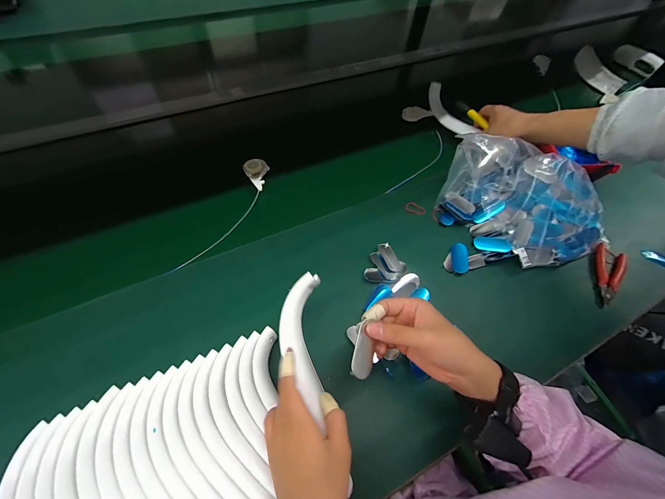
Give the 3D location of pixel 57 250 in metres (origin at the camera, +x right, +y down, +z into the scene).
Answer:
(-1.325, 0.003, 1.469)

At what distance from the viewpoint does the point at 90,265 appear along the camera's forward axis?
151.9 cm

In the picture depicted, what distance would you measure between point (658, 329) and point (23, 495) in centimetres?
110.3

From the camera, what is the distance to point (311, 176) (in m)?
0.778

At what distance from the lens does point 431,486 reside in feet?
1.443

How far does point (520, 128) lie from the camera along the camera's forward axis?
1.829 ft

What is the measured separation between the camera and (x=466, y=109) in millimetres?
637

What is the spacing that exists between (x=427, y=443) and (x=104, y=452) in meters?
0.381

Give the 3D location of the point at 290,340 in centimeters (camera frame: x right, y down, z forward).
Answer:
(-4.5, 9.9, 32.9)

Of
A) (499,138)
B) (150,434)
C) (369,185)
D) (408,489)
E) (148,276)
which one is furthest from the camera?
(148,276)

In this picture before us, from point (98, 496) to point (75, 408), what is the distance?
0.315 ft

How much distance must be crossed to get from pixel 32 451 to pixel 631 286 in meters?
0.845

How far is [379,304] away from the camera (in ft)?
1.073

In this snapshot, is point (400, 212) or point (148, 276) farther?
point (148, 276)

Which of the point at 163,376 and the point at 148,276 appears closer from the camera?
the point at 163,376

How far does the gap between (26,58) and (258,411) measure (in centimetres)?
127.5

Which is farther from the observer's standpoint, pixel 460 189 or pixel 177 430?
pixel 460 189

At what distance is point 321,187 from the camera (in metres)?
0.769

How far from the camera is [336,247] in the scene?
0.589 metres

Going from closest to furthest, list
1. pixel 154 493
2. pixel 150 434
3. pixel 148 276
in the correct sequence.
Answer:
pixel 154 493 → pixel 150 434 → pixel 148 276

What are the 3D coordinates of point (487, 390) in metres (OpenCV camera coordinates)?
(0.159, 0.144, 0.312)

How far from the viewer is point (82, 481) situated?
0.974 ft

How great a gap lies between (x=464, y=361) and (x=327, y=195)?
544mm
